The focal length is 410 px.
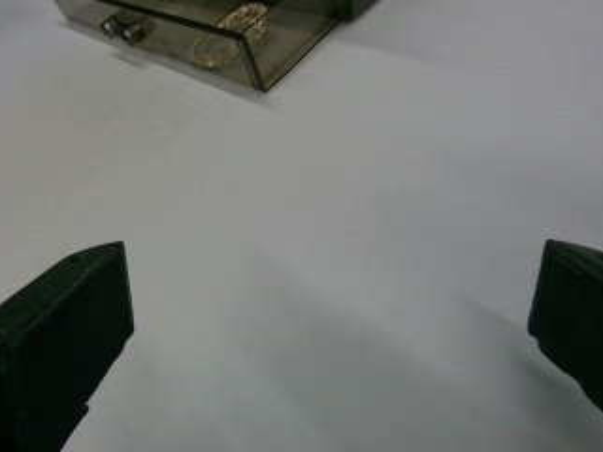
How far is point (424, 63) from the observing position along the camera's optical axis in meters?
0.187

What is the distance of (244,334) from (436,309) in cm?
5.7

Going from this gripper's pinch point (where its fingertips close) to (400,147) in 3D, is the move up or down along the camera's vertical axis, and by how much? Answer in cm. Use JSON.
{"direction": "up", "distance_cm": 3.7}

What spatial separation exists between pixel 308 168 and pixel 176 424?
0.100 meters

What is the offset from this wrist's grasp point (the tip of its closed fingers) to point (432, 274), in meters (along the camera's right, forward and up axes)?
(0.033, 0.012, -0.008)

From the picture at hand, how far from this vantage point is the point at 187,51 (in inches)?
8.78

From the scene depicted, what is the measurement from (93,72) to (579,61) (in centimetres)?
26.1

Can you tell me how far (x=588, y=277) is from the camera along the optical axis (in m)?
0.072

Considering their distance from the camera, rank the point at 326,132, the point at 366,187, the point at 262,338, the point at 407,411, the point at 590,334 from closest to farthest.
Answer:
the point at 590,334, the point at 407,411, the point at 262,338, the point at 366,187, the point at 326,132

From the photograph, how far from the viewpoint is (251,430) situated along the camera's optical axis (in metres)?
0.108

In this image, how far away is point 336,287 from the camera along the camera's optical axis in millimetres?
128

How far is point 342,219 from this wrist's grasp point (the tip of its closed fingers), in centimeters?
3.4

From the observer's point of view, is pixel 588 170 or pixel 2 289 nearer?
pixel 588 170

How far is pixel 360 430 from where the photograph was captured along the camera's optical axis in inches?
4.04

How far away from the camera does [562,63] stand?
6.64 inches

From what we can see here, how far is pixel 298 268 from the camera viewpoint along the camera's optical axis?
0.135 metres

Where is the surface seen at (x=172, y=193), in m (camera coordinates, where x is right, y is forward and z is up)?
(-0.054, 0.170, 0.014)

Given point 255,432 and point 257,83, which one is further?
point 257,83

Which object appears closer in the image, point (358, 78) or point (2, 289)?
point (2, 289)

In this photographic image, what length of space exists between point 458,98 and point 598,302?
0.386 feet

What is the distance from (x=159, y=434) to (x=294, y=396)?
0.039m

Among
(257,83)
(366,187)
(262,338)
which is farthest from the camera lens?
(257,83)

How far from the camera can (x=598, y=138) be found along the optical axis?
142mm

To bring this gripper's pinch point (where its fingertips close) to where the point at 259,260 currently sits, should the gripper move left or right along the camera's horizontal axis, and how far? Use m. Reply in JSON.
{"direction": "left", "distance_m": 0.021}

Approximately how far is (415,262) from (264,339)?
5.2 cm

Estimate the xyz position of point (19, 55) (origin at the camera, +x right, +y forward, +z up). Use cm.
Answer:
(-21.0, 29.8, 12.8)

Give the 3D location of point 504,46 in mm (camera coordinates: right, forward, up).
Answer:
(90, 183, 80)
